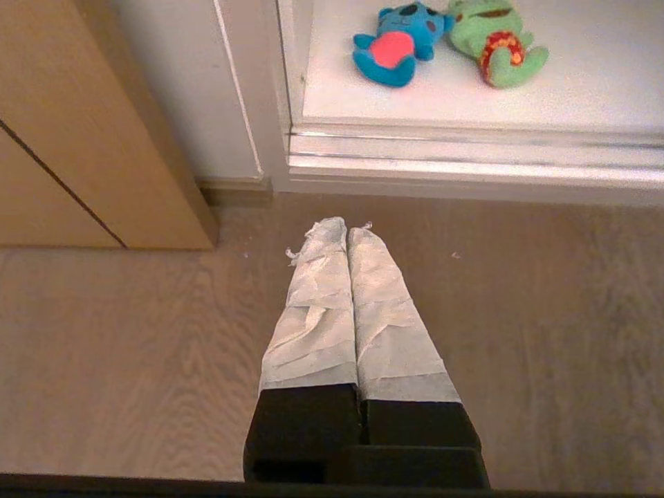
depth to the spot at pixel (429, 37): 0.752 m
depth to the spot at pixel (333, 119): 0.770 m
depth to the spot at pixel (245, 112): 0.600 m
